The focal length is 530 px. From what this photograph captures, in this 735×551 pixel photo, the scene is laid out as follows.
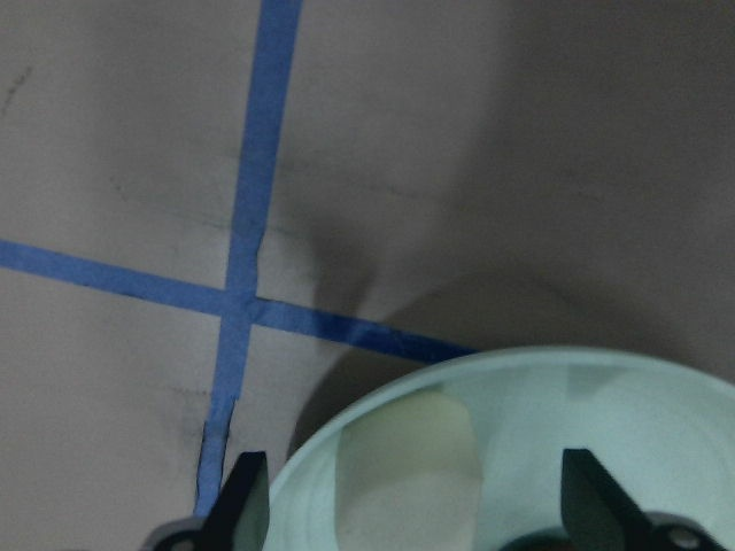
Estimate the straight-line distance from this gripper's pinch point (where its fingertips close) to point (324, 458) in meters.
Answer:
0.027

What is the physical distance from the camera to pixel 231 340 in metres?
0.164

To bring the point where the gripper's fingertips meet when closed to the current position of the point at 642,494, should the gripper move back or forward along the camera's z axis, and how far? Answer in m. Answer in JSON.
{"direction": "forward", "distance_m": 0.019}

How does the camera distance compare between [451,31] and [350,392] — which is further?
[350,392]

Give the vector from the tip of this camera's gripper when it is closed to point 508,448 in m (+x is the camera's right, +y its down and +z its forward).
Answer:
(0.032, -0.002, 0.013)

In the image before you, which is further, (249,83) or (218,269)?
(218,269)

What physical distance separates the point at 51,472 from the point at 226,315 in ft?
0.342

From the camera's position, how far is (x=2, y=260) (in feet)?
0.512

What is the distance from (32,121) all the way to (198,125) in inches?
1.71

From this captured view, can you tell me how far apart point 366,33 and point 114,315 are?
11.1 cm

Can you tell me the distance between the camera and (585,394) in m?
0.161

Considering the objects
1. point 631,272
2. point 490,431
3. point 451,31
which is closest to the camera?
point 451,31

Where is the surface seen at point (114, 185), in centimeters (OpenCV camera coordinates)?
(-7.0, -2.4, 14.3)

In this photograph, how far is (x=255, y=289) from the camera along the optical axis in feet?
0.511

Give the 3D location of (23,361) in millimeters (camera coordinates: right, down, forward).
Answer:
(-114, 28, 173)

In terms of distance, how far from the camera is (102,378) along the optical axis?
0.572 feet

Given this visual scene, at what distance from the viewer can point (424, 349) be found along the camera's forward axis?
0.161 m

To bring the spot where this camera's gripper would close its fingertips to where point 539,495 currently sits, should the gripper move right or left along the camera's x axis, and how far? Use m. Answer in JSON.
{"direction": "right", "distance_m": 0.045}

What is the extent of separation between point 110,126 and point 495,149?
3.86 inches

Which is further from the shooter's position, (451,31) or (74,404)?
(74,404)

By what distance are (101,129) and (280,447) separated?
11.4 cm

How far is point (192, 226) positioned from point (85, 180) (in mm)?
30

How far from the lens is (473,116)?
0.426 feet

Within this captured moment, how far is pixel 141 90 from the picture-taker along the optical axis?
0.131 meters

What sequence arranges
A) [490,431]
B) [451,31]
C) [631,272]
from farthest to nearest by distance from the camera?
1. [490,431]
2. [631,272]
3. [451,31]

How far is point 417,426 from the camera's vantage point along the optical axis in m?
0.147

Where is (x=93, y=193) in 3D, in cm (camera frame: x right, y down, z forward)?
(-7.6, -2.2, 14.5)
